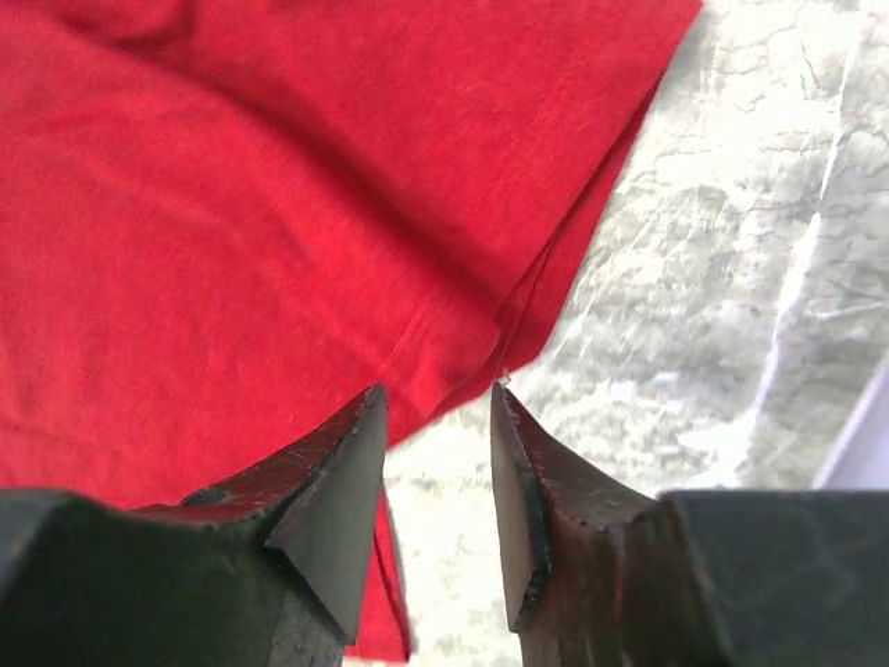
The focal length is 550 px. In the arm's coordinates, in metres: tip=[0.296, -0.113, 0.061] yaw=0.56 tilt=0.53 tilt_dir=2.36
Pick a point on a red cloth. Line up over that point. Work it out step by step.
Red cloth: pixel (275, 204)
Going straight down, the gripper lands at: (458, 338)
Gap right in the image ~ -0.064 m
Gap up in the image ~ 0.045 m
Image right, in the arm's axes = (cos(yaw), sin(yaw)) = (cos(0.56), sin(0.56)) = (0.847, 0.531)
Image up, in the arm's axes = (-sin(yaw), cos(yaw)) = (-0.531, 0.847)
Move = gap right * image right + gap up * image up = -0.064 * (0.847, 0.531) + 0.045 * (-0.531, 0.847) = (-0.078, 0.004) m
New position = tip + move = (0.296, -0.113) + (-0.078, 0.004) = (0.218, -0.109) m
Distance to move = sqrt((-0.078)**2 + 0.004**2) = 0.078 m
Lined up to begin with (within 0.02 m)? 0.078 >= 0.02, so no
